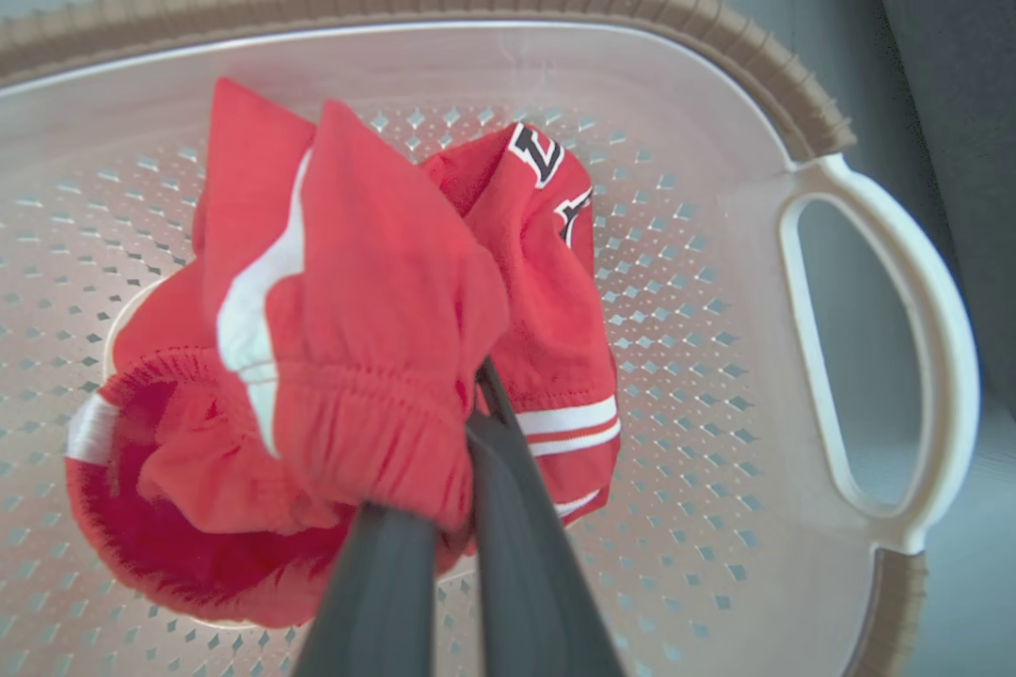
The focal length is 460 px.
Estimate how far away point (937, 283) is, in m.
0.107
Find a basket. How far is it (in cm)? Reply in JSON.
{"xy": [39, 116], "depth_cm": 10.9}
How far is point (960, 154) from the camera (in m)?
0.257
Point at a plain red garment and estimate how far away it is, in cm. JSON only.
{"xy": [515, 184], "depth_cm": 14.6}
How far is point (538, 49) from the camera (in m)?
0.132
